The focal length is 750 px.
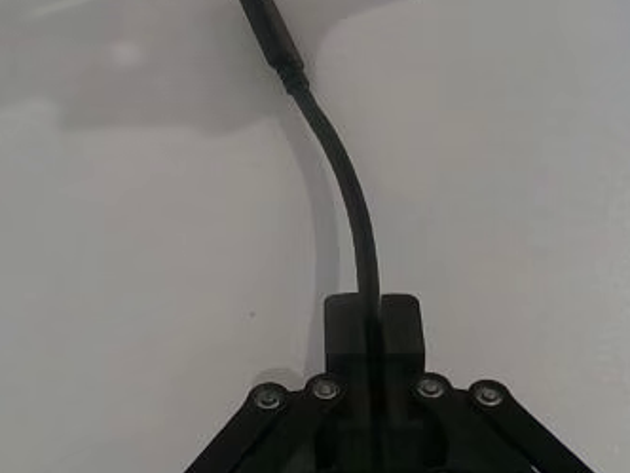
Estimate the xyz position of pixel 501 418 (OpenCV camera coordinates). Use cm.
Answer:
(3.7, 3.6, 14.3)

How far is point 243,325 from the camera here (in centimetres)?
23.7

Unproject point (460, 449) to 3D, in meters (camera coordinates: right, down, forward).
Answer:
(0.028, 0.040, 0.139)

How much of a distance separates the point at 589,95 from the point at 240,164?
0.129 metres

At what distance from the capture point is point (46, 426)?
0.226 meters

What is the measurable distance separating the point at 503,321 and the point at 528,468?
10.2 centimetres

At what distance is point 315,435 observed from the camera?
14.2 cm

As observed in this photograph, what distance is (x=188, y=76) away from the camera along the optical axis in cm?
28.2

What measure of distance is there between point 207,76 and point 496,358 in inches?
5.75

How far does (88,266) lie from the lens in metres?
0.251

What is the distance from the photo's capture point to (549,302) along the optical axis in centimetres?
23.6

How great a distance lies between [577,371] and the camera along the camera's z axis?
22.4 centimetres

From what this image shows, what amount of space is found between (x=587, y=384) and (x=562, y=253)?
0.045 m

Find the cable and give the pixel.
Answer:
(352, 196)

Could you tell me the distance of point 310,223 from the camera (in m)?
0.253
